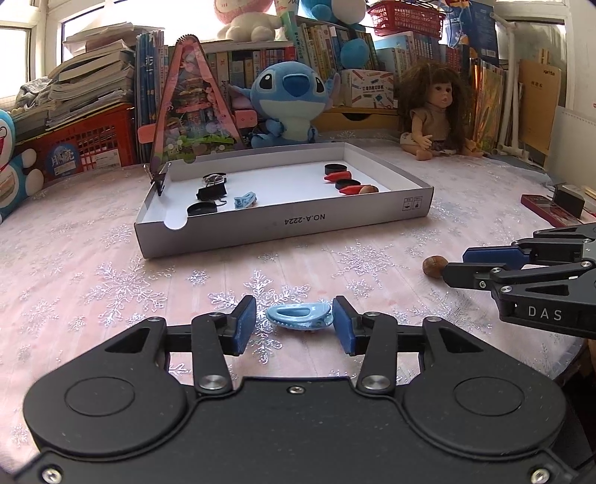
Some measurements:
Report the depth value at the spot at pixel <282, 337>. 16 centimeters
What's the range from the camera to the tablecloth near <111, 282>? 19 centimeters
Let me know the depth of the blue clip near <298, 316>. 16 centimeters
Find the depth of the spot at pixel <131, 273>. 20 centimeters
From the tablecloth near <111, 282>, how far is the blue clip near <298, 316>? 16 centimeters
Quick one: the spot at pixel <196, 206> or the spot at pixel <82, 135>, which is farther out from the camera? the spot at pixel <82, 135>
